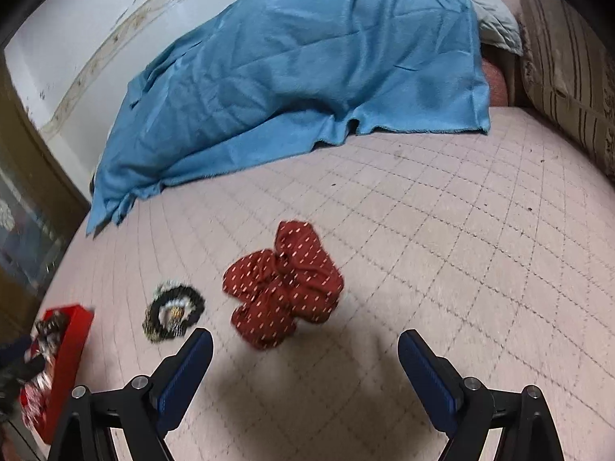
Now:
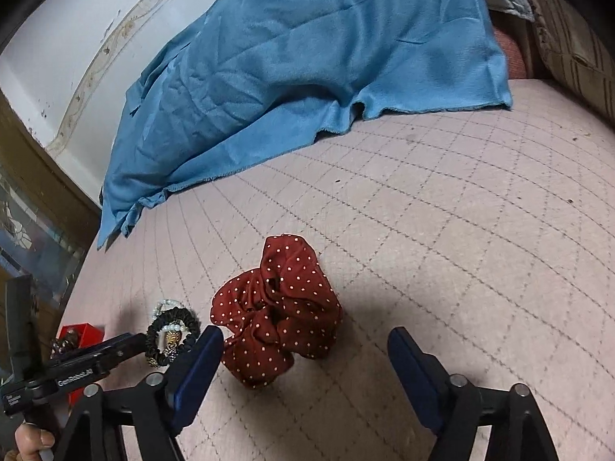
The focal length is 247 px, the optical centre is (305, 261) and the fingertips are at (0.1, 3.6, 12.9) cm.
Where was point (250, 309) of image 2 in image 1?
[260, 282]
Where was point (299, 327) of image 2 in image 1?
[307, 293]
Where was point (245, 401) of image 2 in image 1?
[252, 365]
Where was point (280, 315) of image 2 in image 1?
[289, 284]
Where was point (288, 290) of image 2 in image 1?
[298, 264]
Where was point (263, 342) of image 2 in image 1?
[277, 304]
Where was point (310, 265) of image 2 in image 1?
[316, 245]
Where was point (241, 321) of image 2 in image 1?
[252, 291]
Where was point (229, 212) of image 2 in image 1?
[231, 205]
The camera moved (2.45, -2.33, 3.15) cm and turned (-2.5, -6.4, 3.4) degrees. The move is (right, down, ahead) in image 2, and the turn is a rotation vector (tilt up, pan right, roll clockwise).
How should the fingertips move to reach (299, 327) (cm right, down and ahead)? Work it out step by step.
Same point in image 1: (307, 293)
Lens distortion: small
With the camera's turn undone = (307, 293) rotated by (2.5, 6.4, -3.4) degrees = (336, 281)
Disparity in y = 281 - 327 = -46 px
Pixels from centre = 281 - 261 = 20 px
Depth = (focal length * move down - pixels from centre * move ahead) / disparity = (247 * (-2.33) - 20 * 3.15) / (-46) = (-575.51 - 63) / (-46) = -638.51 / (-46) = 13.9 cm
Right of the camera = (x - centre x) * depth / focal length = (299 - 305) * 13.9 / 247 = -0.3 cm
Down from the camera = (y - centre y) * depth / focal length = (327 - 261) * 13.9 / 247 = 3.7 cm
From the fingertips = (right, down, depth) - fingertips = (-0.3, 3.7, 13.9) - (0.1, 3.6, 12.9) = (-0.4, 0.1, 1.0) cm
If I closed now, would that point be between the fingertips? maybe
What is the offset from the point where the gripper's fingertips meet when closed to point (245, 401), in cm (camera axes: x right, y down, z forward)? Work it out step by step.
Same point in image 1: (252, 365)
Lens distortion: too large to triangulate
Depth ~ 14.4 cm
Right of the camera ~ -4.0 cm
Down from the camera ~ 9.5 cm
From the fingertips = (right, down, depth) - fingertips = (-4.0, 9.5, 14.4) - (0.1, 3.6, 12.9) = (-4.1, 5.9, 1.5) cm
If I closed now, would that point be between the fingertips? no
